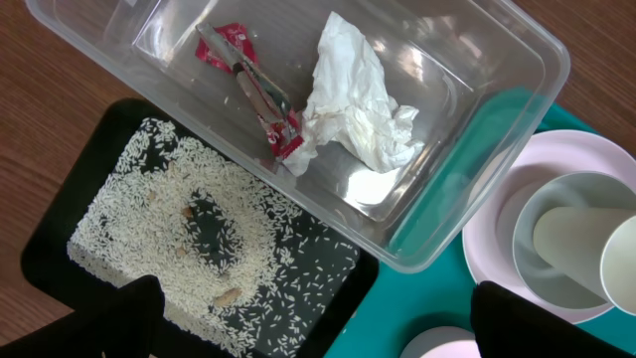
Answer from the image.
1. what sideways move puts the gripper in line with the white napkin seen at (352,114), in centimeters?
right: 2.7
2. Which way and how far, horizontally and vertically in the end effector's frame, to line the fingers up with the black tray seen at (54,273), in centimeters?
left: 25.8, down: 14.7
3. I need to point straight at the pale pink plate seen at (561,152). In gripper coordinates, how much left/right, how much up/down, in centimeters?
right: 23.3, down: 3.9
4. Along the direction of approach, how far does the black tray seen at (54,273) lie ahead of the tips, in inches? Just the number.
6.6
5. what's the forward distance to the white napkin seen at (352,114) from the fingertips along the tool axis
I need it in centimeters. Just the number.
19.0
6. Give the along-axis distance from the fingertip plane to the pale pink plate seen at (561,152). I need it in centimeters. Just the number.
21.7
